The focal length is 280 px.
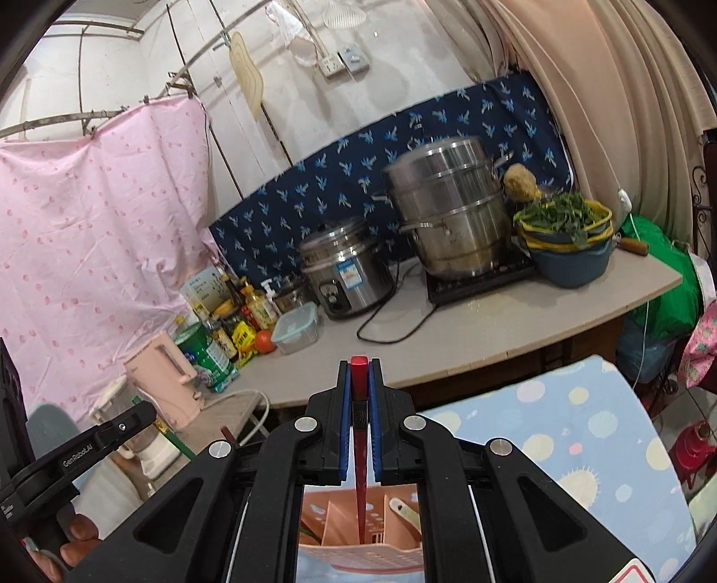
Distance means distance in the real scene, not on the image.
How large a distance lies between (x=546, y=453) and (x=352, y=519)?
0.260 meters

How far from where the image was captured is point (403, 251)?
3.467ft

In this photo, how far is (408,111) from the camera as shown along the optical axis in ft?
2.508

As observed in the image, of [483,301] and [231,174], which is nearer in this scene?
[483,301]

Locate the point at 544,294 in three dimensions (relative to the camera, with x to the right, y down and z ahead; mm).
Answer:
(406, -15, 516)

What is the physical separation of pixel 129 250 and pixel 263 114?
2.509ft

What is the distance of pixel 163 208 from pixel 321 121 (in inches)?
27.86

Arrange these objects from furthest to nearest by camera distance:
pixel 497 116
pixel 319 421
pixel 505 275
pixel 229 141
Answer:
pixel 229 141 > pixel 497 116 > pixel 505 275 > pixel 319 421

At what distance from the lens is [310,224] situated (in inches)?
40.36

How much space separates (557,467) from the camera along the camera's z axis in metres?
0.239

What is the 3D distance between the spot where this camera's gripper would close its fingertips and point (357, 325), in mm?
655

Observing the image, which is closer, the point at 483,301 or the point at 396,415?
the point at 396,415

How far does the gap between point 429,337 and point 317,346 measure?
0.332 metres

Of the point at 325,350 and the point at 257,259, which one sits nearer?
the point at 325,350

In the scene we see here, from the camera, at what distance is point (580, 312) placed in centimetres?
41.3

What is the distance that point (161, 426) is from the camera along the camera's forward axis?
168 mm

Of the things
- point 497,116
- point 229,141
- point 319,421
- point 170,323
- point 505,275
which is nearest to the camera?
point 319,421

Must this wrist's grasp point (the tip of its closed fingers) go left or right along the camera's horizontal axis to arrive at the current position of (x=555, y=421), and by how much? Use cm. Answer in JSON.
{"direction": "right", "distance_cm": 28.0}

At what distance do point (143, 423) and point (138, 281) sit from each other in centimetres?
84.6

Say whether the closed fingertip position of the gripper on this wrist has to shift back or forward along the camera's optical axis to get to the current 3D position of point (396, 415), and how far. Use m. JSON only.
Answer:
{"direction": "back", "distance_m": 0.047}

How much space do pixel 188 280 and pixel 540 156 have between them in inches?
53.95

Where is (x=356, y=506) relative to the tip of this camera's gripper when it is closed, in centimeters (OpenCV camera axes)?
(-0.6, 17.9, 10.6)

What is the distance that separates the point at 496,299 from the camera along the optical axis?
0.591 meters

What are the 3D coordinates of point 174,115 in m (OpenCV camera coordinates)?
(-0.811, -0.811, 0.798)

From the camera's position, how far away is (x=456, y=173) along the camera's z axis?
0.518 metres

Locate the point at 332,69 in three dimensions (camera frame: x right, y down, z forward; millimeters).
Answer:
(-106, -887, 782)

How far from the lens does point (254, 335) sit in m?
0.942
